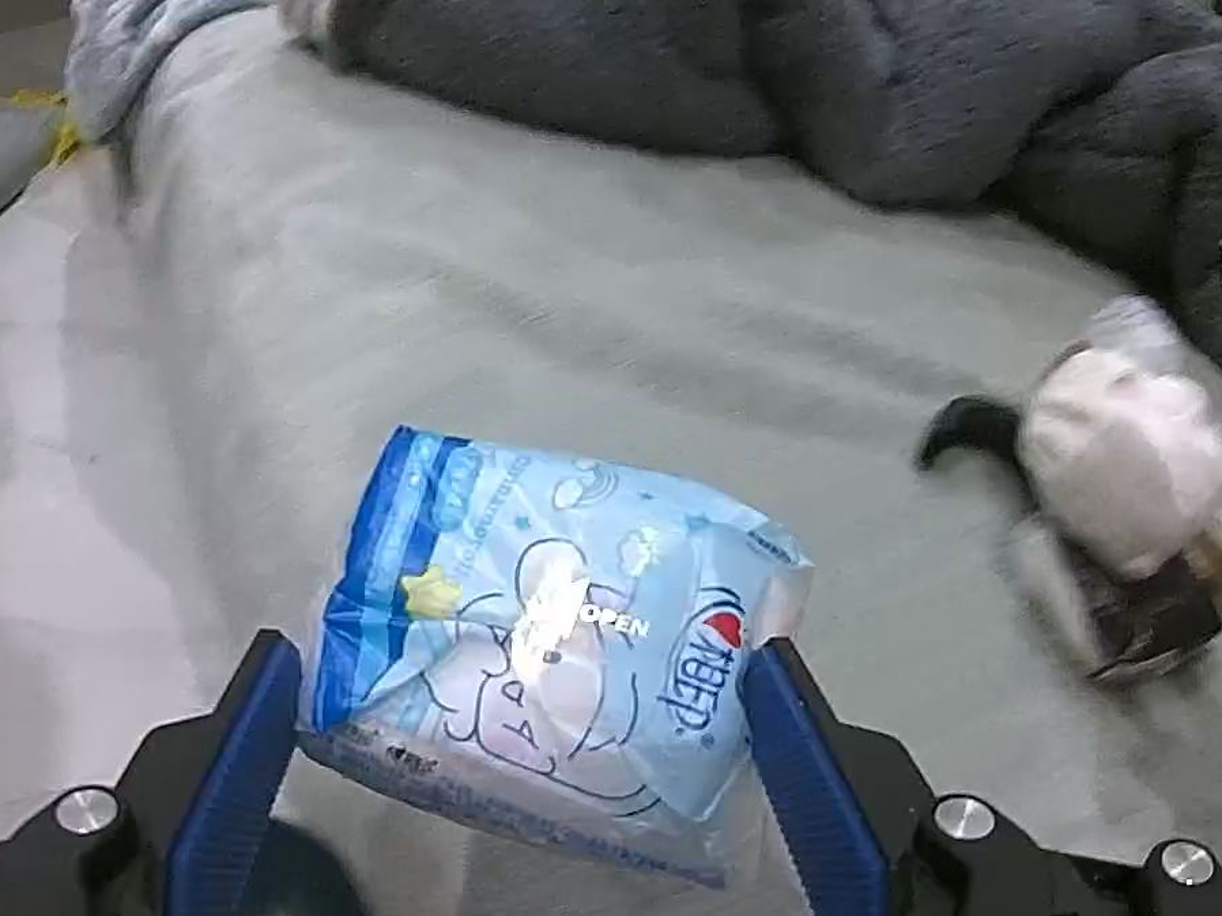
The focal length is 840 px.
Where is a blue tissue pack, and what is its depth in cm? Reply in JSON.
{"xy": [550, 643], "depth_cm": 11.5}
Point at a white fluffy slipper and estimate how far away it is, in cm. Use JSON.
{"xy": [1128, 459], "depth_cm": 18.5}
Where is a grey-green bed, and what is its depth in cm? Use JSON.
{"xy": [528, 293], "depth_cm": 29.1}
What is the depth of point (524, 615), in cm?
11.7
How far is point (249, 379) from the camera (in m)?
0.311
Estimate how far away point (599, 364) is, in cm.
26.8
